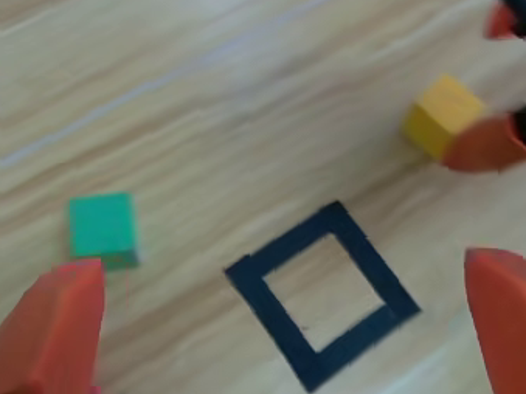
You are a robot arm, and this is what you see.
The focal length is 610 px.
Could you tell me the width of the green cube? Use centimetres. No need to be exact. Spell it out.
four centimetres
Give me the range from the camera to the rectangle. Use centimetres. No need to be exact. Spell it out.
forty-three centimetres
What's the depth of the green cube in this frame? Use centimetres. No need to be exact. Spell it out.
thirty-nine centimetres
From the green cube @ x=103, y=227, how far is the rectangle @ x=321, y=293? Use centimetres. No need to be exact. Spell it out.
sixteen centimetres
